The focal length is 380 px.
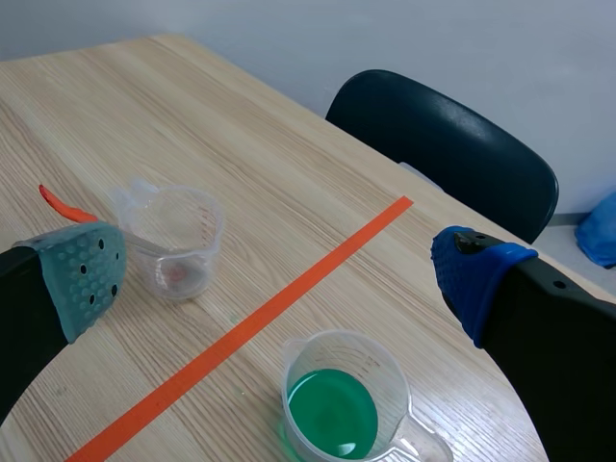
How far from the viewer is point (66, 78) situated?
63.7cm

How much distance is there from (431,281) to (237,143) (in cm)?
35.4

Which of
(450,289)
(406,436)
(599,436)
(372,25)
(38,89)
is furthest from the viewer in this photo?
(372,25)

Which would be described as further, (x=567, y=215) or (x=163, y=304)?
(x=567, y=215)

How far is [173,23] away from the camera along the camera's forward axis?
81.3cm

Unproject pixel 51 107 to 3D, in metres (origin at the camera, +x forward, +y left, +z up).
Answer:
(0.575, 0.406, 0.188)

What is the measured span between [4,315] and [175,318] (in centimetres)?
31.7

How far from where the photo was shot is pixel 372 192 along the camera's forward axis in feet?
1.843

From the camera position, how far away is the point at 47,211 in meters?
0.437

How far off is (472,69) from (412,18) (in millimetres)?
258

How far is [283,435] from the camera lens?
316 millimetres

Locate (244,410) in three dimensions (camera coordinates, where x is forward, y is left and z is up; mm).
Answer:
(325, 60, -158)

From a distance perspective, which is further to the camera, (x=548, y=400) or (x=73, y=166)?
(x=73, y=166)

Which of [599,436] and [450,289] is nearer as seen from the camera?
[599,436]

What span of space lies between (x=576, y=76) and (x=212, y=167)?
1204 mm

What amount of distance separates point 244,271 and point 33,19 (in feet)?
2.436

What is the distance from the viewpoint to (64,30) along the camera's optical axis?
766mm

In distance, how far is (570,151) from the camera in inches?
54.72

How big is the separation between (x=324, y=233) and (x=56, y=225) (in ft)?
1.032

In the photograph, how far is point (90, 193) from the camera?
1.537 ft

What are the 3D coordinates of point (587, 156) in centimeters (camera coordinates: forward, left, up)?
(142.6, -105.0, 27.8)

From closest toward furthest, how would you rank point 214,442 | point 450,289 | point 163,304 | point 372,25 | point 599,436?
point 599,436 < point 450,289 < point 214,442 < point 163,304 < point 372,25

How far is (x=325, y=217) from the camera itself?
509 millimetres
